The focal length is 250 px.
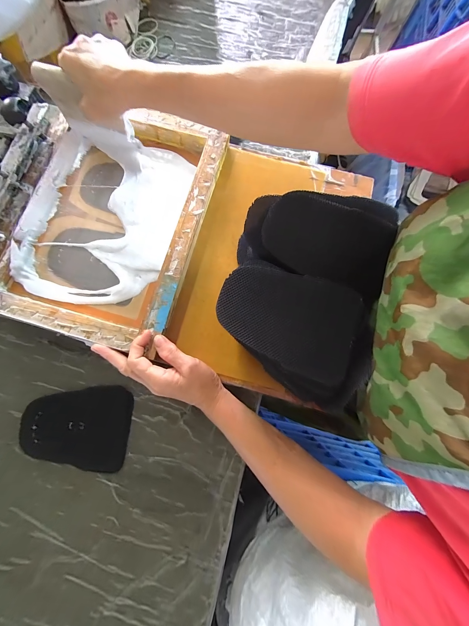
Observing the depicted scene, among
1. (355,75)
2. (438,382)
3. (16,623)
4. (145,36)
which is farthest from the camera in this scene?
(145,36)

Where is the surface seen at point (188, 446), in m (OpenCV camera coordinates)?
(-0.070, 0.183, 0.363)

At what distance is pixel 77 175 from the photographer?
35.0cm

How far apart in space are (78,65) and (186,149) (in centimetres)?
17.2

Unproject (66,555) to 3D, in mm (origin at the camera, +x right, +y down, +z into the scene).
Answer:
(-225, 314, 339)

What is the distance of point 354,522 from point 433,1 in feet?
4.281

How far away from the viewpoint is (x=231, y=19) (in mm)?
469

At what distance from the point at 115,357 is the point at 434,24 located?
3.953ft

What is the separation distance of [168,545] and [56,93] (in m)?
0.603

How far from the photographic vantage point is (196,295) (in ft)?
1.156

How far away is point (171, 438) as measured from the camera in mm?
364

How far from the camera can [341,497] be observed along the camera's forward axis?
296 mm

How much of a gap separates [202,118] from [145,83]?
0.068 m

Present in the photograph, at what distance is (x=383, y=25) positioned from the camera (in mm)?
1372

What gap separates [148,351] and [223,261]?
6.42 inches

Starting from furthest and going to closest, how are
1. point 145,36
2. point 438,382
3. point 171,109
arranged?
1. point 145,36
2. point 171,109
3. point 438,382

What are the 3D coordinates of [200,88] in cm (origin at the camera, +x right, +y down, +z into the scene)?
(-3.8, -24.0, 23.5)

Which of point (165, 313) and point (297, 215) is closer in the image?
point (297, 215)

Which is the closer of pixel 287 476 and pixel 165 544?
pixel 287 476

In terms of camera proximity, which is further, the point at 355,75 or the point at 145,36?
the point at 145,36

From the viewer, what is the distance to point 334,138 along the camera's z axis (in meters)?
0.261

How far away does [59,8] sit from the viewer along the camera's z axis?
0.381 m

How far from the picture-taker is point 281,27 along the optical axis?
47.2 centimetres
